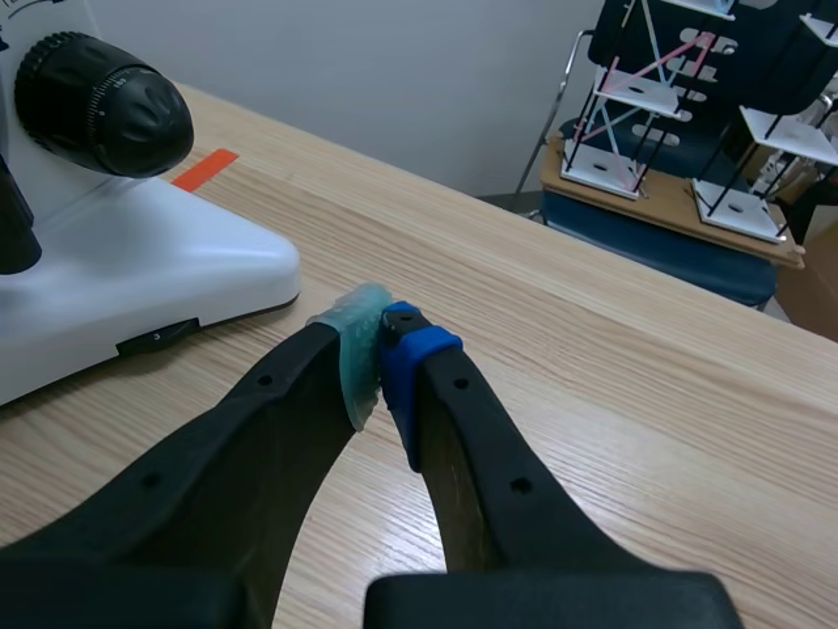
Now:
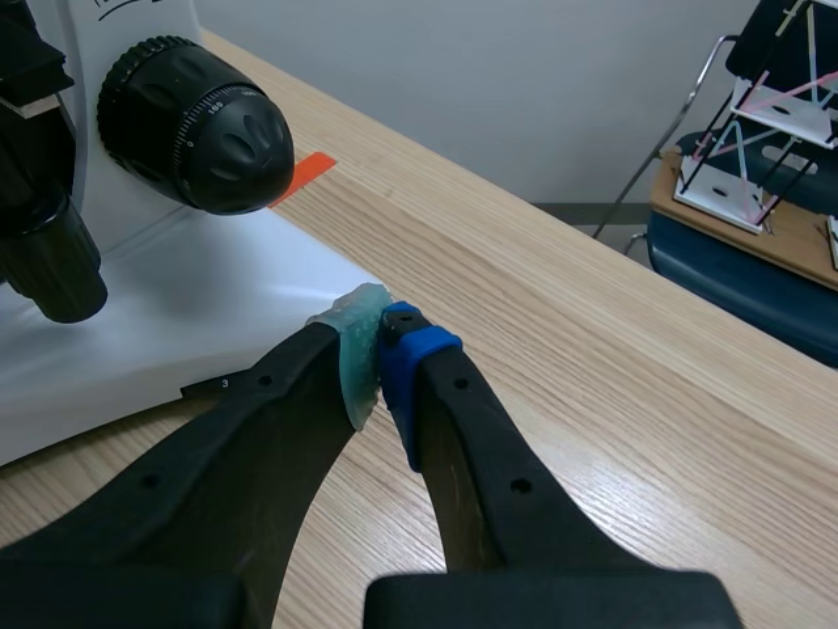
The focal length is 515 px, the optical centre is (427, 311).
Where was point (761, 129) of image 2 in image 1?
[623, 108]
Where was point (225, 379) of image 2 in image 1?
[157, 333]
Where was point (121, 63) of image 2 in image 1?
[31, 54]
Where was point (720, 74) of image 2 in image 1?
[585, 64]
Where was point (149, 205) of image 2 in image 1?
[69, 183]
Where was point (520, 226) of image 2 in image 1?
[409, 193]
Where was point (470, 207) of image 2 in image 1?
[363, 182]
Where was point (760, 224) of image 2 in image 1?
[636, 191]
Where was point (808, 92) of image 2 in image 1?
[655, 73]
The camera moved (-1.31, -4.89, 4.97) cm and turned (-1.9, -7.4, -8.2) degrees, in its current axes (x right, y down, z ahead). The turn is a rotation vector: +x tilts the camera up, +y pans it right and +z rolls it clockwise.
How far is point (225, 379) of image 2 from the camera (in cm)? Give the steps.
Same point in image 1: (157, 333)
Lens distortion: small
Without the rotation = (157, 333) rotated by (1.9, 7.4, 8.2) degrees = (237, 283)
Disparity in y = 283 - 379 = -96 px
Pixels from centre = 283 - 311 = -28 px
Depth = (focal length * move down - pixels from centre * move ahead) / disparity = (515 * (-4.89) - (-28) * 4.97) / (-96) = (-2518.35 - (-139.16)) / (-96) = -2379.19 / (-96) = 24.8 cm
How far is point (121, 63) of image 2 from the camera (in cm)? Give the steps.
Same point in image 1: (31, 54)
Lens distortion: small
Without the rotation = (31, 54) rotated by (1.9, 7.4, 8.2) degrees = (160, 8)
Disparity in y = 8 - 63 = -55 px
Pixels from centre = 8 - 311 = -303 px
Depth = (focal length * move down - pixels from centre * move ahead) / disparity = (515 * (-4.89) - (-303) * 4.97) / (-55) = (-2518.35 - (-1505.91)) / (-55) = -1012.44 / (-55) = 18.4 cm
